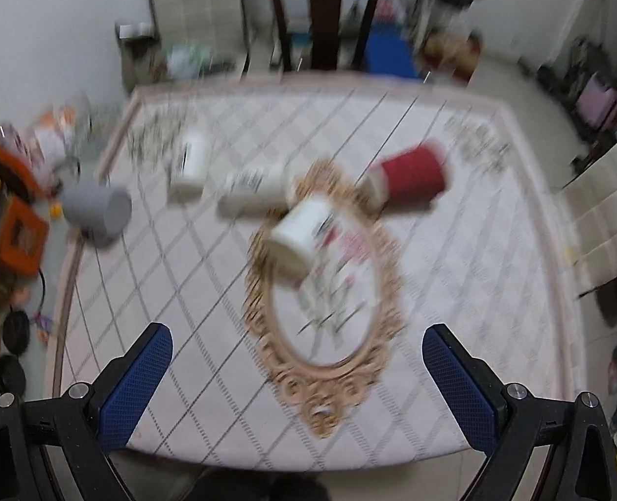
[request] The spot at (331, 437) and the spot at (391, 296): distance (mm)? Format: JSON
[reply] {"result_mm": 206}
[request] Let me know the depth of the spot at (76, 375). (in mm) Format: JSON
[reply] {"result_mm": 334}
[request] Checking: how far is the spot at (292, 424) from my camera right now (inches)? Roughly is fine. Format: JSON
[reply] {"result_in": 13}
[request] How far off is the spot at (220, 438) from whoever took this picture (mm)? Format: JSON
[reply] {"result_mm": 322}
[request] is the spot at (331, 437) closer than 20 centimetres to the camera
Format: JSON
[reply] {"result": false}
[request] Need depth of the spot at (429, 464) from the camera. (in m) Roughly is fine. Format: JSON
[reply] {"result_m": 0.78}
